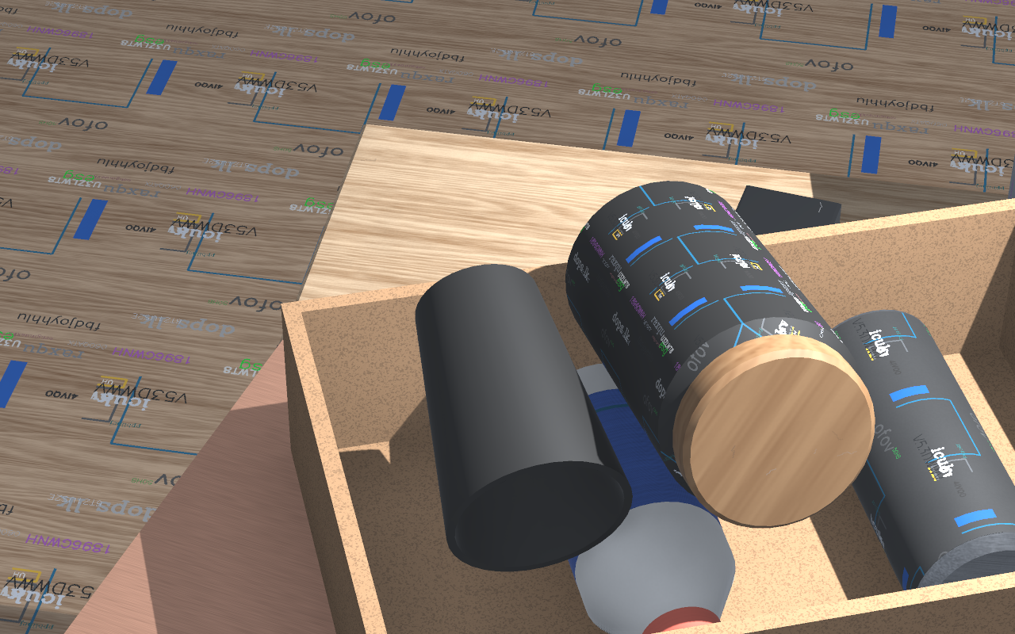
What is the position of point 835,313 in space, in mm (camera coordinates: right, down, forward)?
(131, -1, 1025)

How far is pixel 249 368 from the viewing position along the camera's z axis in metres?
2.068

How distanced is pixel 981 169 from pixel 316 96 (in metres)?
0.604

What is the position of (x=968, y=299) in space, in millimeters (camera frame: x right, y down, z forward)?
(186, -7, 1037)

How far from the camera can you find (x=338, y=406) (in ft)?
3.266

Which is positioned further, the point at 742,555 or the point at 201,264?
the point at 201,264

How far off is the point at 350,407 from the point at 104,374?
3.600 feet

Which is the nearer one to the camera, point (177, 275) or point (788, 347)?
point (788, 347)

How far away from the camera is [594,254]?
93.1 centimetres

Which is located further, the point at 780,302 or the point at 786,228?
the point at 786,228

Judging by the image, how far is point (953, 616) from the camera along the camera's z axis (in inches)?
33.69

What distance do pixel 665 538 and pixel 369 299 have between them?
0.154 meters

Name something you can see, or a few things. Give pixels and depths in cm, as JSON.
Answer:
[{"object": "jar", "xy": [719, 355], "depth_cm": 84.1}, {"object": "can", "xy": [927, 460], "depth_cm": 93.0}]

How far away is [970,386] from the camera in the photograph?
3.409 feet

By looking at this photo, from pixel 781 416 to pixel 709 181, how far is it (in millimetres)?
324

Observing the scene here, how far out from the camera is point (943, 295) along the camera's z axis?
3.386 ft

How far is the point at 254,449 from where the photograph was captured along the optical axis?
1013mm

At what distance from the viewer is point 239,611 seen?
3.105 ft
